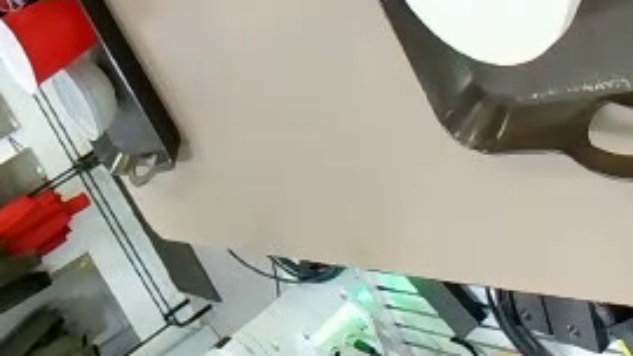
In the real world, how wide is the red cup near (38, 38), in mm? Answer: Approximately 82 mm
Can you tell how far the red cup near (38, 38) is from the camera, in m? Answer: Approximately 0.954 m
